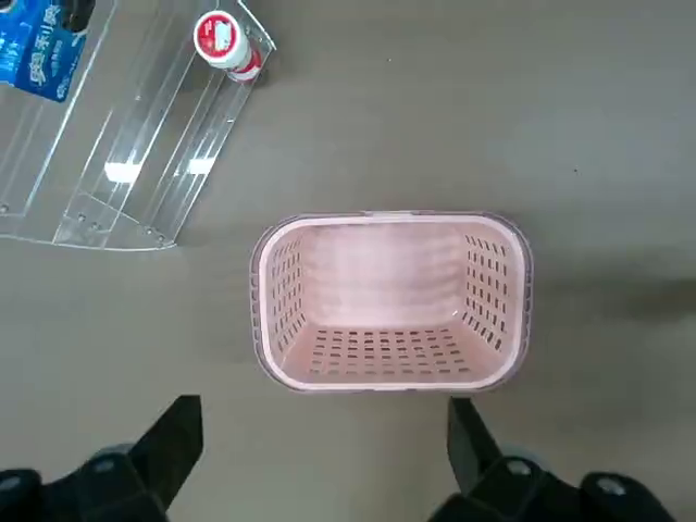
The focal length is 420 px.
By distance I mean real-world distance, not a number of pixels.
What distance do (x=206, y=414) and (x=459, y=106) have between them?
60.4 cm

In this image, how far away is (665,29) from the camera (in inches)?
22.01

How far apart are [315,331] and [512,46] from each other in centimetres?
47.8

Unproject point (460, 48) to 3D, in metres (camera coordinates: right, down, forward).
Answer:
(0.150, -0.296, 0.568)

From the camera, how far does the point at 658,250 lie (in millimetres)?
612

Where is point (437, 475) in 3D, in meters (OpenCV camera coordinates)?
(0.143, 0.340, 0.684)

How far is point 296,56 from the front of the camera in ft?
1.881

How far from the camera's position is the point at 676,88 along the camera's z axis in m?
0.572

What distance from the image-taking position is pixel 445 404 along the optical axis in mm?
662

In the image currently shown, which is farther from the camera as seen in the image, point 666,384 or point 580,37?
point 666,384

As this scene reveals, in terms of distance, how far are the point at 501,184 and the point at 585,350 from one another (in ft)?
0.946

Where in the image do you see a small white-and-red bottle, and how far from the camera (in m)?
(225,45), 0.463 m

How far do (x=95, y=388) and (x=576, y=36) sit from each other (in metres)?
0.879

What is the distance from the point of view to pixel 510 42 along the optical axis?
0.565 m

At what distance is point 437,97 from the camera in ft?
1.902

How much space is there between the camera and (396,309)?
629mm

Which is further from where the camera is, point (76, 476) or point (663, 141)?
point (663, 141)

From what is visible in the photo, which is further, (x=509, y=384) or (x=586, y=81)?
(x=509, y=384)
